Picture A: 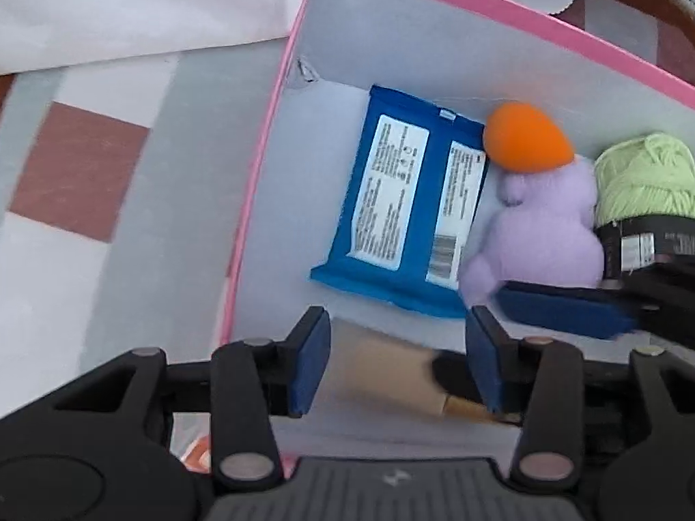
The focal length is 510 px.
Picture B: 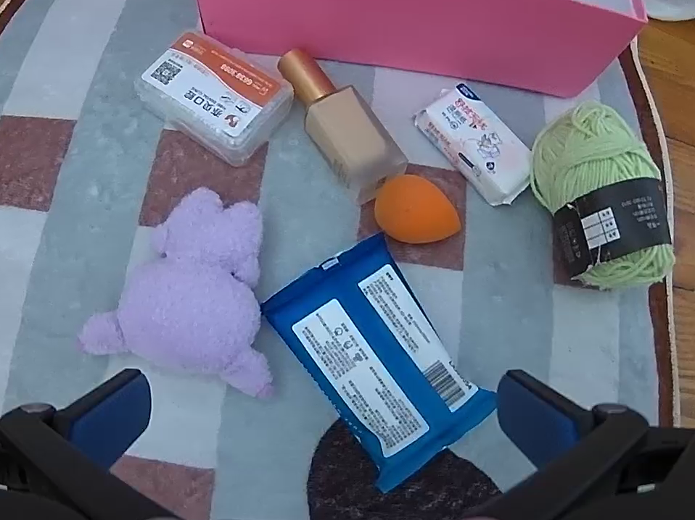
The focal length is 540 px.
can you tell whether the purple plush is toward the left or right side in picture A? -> right
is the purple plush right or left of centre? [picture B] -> left
